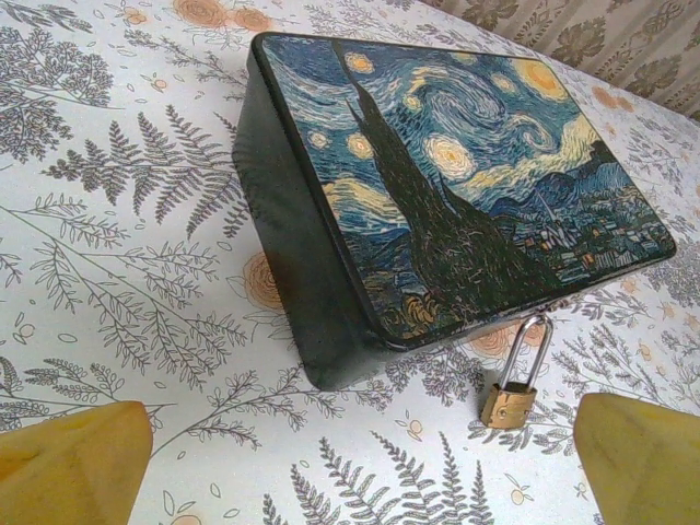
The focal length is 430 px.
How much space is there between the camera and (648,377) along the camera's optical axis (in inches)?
13.26

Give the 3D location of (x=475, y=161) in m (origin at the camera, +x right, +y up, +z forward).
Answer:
(0.067, 0.057, 0.236)

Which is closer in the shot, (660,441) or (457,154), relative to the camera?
(660,441)

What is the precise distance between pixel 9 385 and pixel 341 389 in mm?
153

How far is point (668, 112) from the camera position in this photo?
61.8 centimetres

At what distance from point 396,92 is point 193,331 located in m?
0.171

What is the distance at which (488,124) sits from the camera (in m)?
0.258

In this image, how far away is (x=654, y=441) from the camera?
6.9 cm

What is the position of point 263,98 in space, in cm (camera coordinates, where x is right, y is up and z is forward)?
(-4.5, 8.2, 21.2)

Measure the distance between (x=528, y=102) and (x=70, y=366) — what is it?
12.28 inches

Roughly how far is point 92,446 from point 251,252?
7.23 inches

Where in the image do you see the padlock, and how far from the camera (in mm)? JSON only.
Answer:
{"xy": [508, 401], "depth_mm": 248}

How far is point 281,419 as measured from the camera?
0.217 meters

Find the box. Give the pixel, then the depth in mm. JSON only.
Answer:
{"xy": [470, 176], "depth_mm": 228}

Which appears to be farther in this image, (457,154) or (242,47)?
(242,47)

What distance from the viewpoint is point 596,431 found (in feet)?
0.281

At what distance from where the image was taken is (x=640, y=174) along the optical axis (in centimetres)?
49.4

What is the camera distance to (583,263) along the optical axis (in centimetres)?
23.2

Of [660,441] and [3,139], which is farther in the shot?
[3,139]
